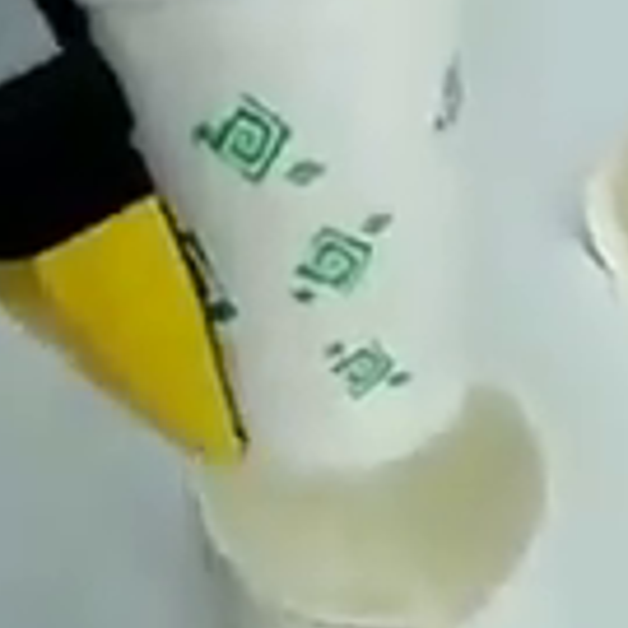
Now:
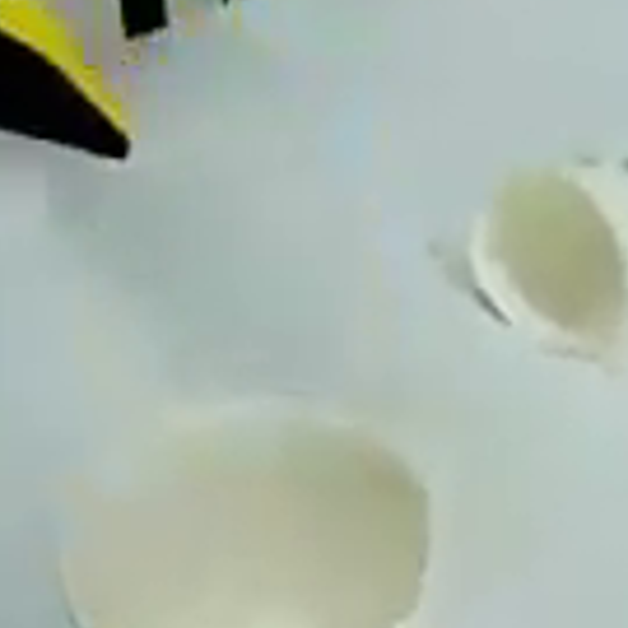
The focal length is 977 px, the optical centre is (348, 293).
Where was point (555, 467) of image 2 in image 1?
out of view
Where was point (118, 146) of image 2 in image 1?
moved
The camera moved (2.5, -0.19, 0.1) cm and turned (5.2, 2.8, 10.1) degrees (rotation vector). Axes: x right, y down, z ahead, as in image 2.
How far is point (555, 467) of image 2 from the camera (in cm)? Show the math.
Same point in image 1: out of view, so can't triangulate
Depth by eye: about 33.6 cm
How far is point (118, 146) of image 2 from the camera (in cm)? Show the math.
Same point in image 1: it moved, so can't triangulate
Depth by eye: about 22.3 cm
